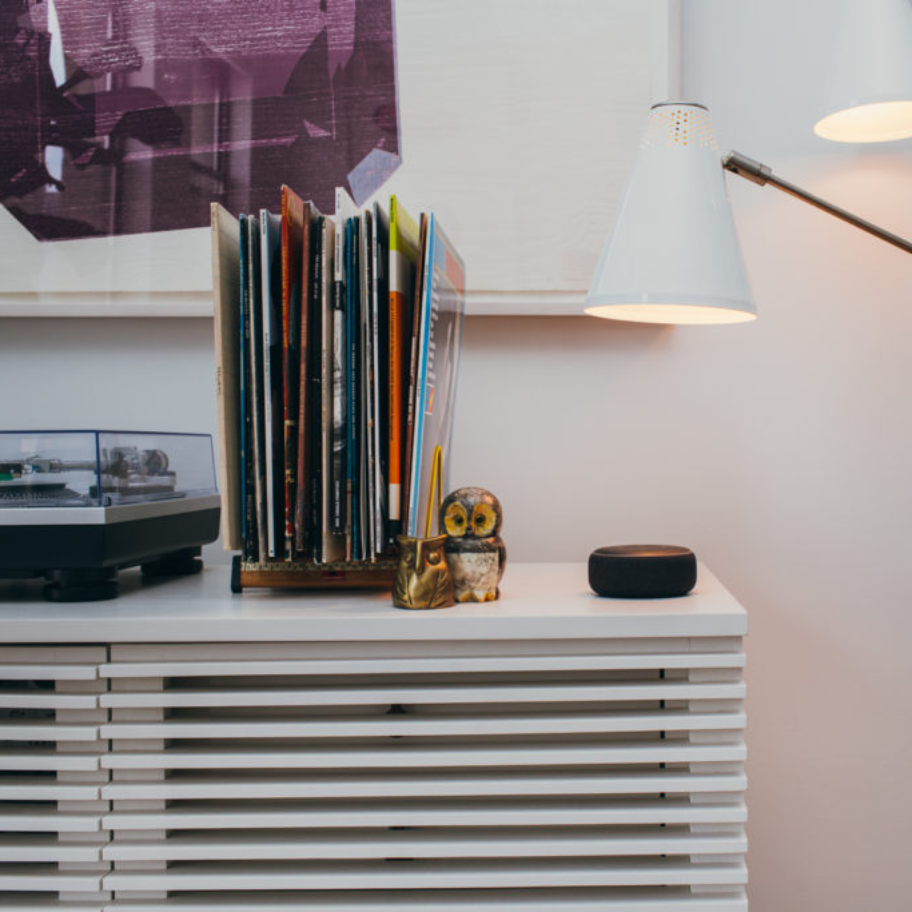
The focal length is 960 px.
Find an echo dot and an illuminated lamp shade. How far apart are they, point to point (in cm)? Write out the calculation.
Echo dot: pixel (641, 570), depth ≈ 88.2 cm
Illuminated lamp shade: pixel (673, 231), depth ≈ 90.3 cm
Difference across the image ≈ 31.7 cm
Depth difference = 90.3 - 88.2 = 2.1 cm
Total distance = √(difference across the image² + depth difference²) = √(31.7² + 2.1²) = 31.8 cm
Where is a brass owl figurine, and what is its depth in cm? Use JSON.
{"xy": [474, 544], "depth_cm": 88.8}
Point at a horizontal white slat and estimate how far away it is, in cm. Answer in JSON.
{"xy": [419, 727], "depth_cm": 81.9}
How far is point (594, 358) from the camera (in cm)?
123.7
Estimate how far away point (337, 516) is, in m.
0.915
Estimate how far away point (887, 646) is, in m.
1.224
